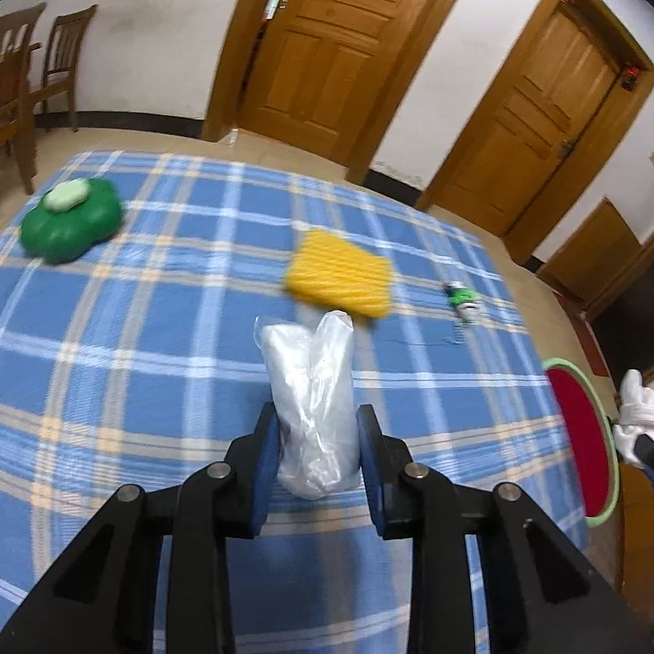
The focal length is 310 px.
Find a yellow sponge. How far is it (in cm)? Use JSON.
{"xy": [330, 271], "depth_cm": 22.3}
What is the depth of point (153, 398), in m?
0.145
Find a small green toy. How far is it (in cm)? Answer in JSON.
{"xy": [78, 214], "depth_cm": 16.3}
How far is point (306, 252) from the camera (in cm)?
22.5
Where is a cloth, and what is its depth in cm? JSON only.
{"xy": [109, 369], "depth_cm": 14.3}
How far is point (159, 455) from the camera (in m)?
0.130
